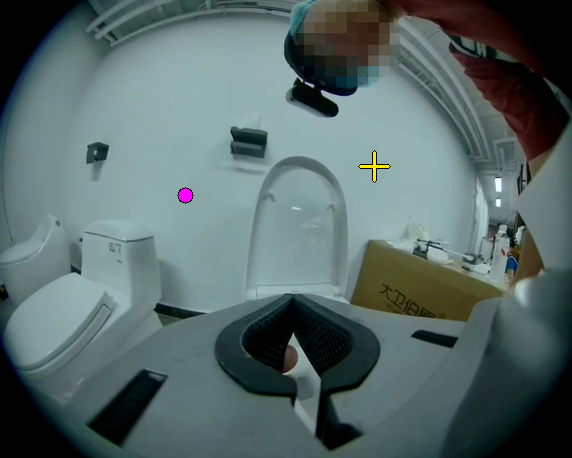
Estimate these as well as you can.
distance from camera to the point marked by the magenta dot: 0.560 metres
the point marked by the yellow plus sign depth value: 0.720 metres
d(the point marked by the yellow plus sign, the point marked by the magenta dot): 1.077 metres
